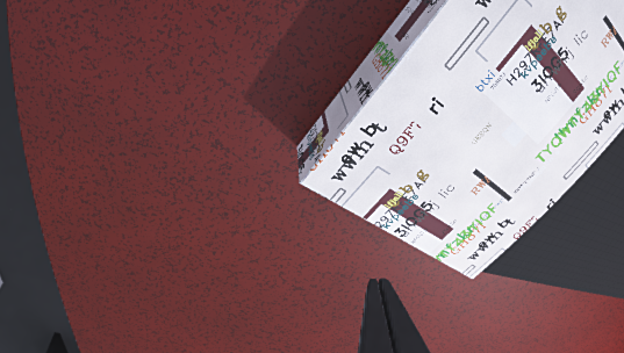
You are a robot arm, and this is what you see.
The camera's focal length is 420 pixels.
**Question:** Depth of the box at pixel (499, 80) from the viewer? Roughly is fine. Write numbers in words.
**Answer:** twenty-one centimetres

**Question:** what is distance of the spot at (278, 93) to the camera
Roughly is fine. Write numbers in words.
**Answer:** twenty-five centimetres

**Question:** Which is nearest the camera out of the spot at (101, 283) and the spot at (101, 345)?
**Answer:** the spot at (101, 283)

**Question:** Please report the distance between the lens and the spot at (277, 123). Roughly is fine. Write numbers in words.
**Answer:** twenty-six centimetres

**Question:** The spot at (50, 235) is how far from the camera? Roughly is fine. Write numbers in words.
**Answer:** thirty centimetres

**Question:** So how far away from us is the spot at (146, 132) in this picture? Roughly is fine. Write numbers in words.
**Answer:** twenty-six centimetres

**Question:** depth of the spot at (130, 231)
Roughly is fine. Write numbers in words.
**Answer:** thirty centimetres

